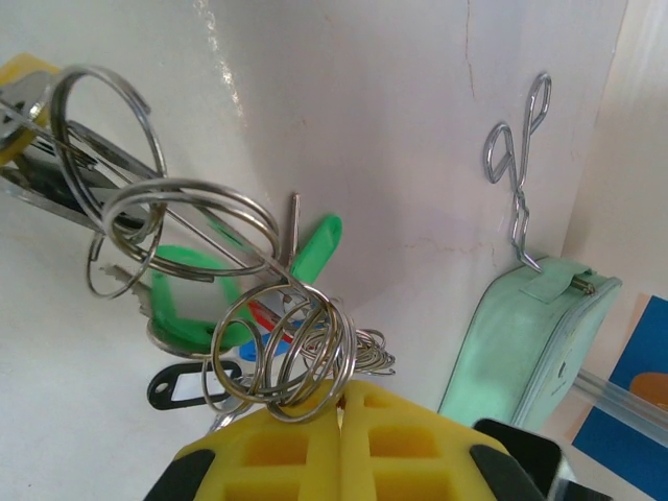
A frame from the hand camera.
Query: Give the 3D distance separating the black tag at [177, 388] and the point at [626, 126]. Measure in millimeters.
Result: Estimated: 583 mm.
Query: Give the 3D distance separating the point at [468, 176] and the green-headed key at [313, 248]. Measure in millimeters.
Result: Estimated: 162 mm.
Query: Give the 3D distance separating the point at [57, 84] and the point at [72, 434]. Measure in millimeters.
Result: Estimated: 130 mm.
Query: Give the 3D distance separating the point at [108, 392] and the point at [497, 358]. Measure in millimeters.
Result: Estimated: 382 mm.
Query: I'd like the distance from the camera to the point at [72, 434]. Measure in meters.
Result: The depth is 0.159 m.
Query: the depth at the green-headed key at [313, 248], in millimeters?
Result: I'd estimate 207 mm.
